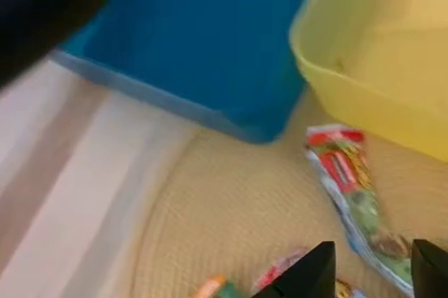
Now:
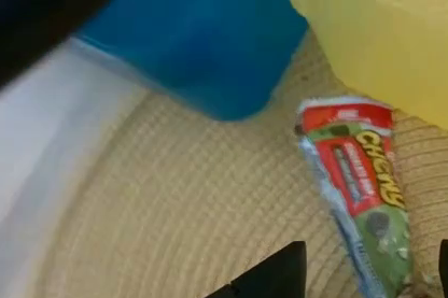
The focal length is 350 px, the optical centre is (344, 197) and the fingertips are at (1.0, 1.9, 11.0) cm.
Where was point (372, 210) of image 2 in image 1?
[354, 191]
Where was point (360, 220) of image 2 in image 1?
[347, 196]
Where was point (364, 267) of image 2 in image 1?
[350, 223]
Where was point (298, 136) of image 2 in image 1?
[307, 151]
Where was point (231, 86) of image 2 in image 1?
[266, 123]
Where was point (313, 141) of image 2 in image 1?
[317, 153]
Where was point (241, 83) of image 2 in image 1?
[271, 121]
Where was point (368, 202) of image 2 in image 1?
[353, 187]
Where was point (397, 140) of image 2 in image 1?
[367, 149]
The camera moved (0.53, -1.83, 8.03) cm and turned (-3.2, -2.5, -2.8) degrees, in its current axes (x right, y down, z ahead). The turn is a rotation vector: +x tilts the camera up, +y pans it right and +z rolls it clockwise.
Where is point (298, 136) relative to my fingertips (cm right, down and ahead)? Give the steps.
Same point in image 1: (307, 151)
Lens distortion: small
With the camera's turn undone = (307, 151) rotated by (3.2, 2.5, 2.8) degrees = (325, 130)
Shift in x = 325 - 298 = 27 px
Pixels from centre = 325 - 344 = -19 px
Depth = (focal length * move right - pixels from centre * move ahead) / shift = (350 * 0.53 - (-19) * 8.03) / 27 = (185.5 - (-152.57)) / 27 = 338.07 / 27 = 12.5 cm
Right of the camera = (x - centre x) * depth / focal length = (298 - 344) * 12.5 / 350 = -1.6 cm
Down from the camera = (y - centre y) * depth / focal length = (136 - 197) * 12.5 / 350 = -2.2 cm
Offset = (right, down, depth) - fingertips = (-1.6, -2.2, 12.5) - (1.0, 1.9, 11.0) = (-2.6, -4.1, 1.5) cm
If I closed now, would that point be between the fingertips? no
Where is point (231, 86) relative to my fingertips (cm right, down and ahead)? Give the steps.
Same point in image 1: (266, 123)
Lens distortion: small
With the camera's turn undone = (266, 123) rotated by (3.2, 2.5, 2.8) degrees = (285, 100)
Shift in x = 285 - 231 = 54 px
Pixels from centre = 285 - 344 = -59 px
Depth = (focal length * move right - pixels from centre * move ahead) / shift = (350 * 0.53 - (-59) * 8.03) / 54 = (185.5 - (-473.77)) / 54 = 659.27 / 54 = 12.2 cm
Right of the camera = (x - centre x) * depth / focal length = (231 - 344) * 12.2 / 350 = -3.9 cm
Down from the camera = (y - centre y) * depth / focal length = (86 - 197) * 12.2 / 350 = -3.9 cm
Offset = (right, down, depth) - fingertips = (-3.9, -3.9, 12.2) - (1.0, 1.9, 11.0) = (-4.9, -5.8, 1.2) cm
If I closed now, would that point be between the fingertips? no
